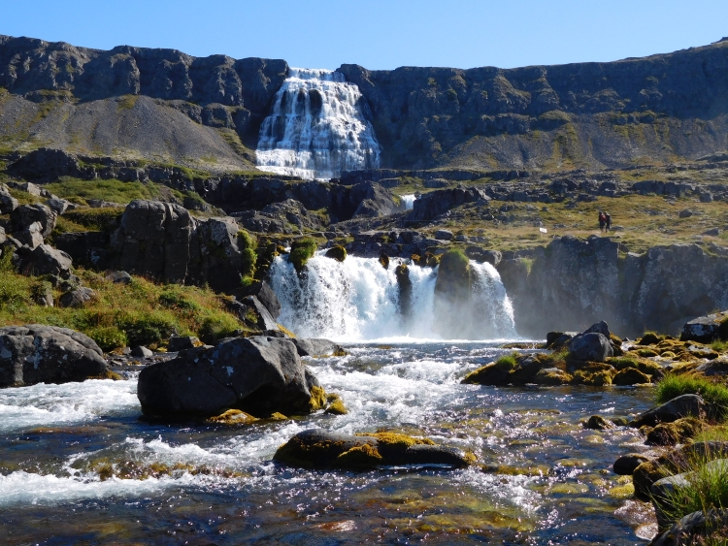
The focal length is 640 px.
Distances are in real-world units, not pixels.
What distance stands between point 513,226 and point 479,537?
68.4 meters

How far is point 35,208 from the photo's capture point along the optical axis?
36.7 metres

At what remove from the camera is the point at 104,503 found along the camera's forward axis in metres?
9.81

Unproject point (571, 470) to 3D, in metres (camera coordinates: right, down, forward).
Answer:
(3.72, 3.55, 11.44)

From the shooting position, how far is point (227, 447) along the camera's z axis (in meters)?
13.2

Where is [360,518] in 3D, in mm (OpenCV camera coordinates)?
(-49, 3543, 9195)

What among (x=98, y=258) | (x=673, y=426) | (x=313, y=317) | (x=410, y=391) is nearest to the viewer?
(x=673, y=426)

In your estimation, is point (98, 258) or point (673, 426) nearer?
point (673, 426)

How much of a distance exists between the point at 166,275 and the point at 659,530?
35549 millimetres

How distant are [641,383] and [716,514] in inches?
628

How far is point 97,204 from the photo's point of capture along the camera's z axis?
182ft

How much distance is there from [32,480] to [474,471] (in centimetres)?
764

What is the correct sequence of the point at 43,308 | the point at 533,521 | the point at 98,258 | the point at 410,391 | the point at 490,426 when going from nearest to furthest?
the point at 533,521
the point at 490,426
the point at 410,391
the point at 43,308
the point at 98,258

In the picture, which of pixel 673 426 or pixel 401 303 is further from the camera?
pixel 401 303

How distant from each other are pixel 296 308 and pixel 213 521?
37.1 metres

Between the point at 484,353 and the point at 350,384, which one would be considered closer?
the point at 350,384

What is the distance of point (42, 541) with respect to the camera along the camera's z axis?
324 inches

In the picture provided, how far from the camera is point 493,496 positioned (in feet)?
33.3

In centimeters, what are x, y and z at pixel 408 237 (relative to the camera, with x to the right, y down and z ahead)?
(425, -345, 6131)

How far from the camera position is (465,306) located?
48.6 metres

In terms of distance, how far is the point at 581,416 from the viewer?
16.2 metres

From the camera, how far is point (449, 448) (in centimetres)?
1226

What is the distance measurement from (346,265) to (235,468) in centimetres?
3693
